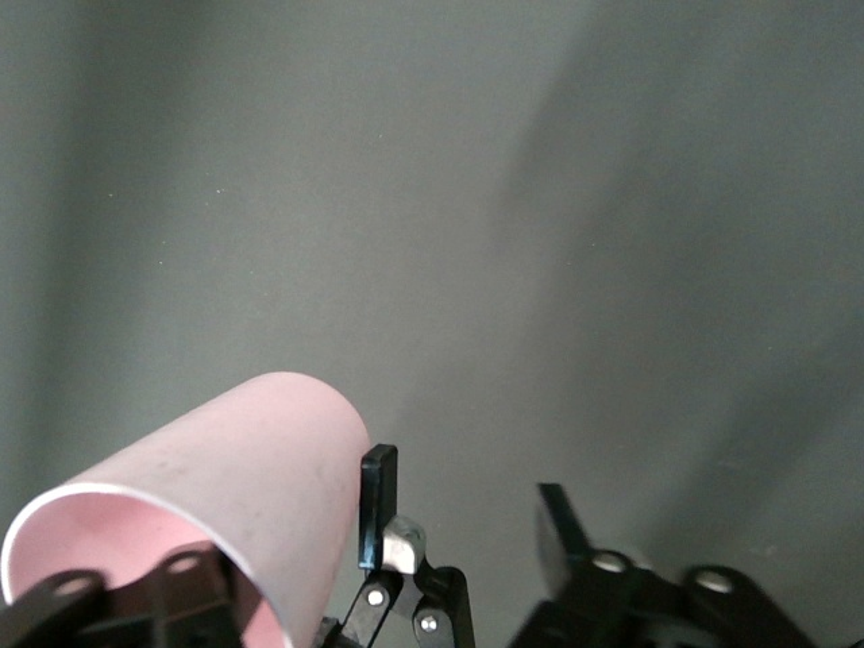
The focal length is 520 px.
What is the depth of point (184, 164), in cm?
47.3
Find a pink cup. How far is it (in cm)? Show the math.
Position in the image: (253, 473)
Opposite edges: (80, 474), (349, 524)
Apparent span = sqrt((349 - 80)^2 + (524 - 474)^2) = 274 px
Physical span ≈ 7.2 cm
Depth = focal length * physical span / apparent span = 520 * 7.2 / 274 = 13.7 cm
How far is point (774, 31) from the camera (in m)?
0.401
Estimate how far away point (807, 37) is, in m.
0.401
